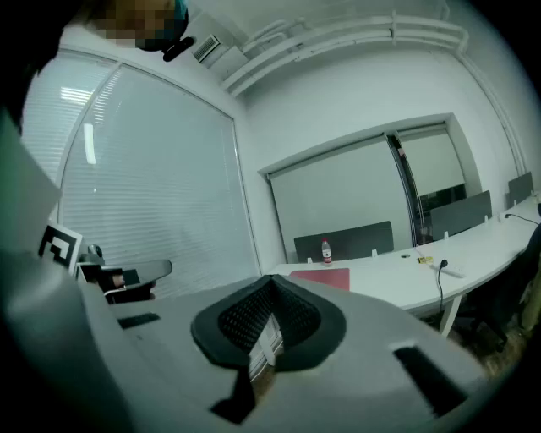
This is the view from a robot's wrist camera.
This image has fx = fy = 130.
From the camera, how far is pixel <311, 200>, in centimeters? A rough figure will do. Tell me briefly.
The range from the camera to pixel <311, 200> is 121 cm.
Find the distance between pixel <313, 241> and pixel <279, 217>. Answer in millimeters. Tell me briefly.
Pixel <279, 217> lies at a distance from pixel <313, 241> of about 483 mm.
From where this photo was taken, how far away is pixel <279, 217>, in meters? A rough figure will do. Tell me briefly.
Measured from the camera, pixel <279, 217> is 1.39 m away.
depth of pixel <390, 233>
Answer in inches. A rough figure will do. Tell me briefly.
Pixel <390, 233> lies at roughly 29 in from the camera.
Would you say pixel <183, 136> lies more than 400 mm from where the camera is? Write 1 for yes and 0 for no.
1
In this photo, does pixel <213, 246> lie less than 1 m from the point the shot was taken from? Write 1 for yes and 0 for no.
1
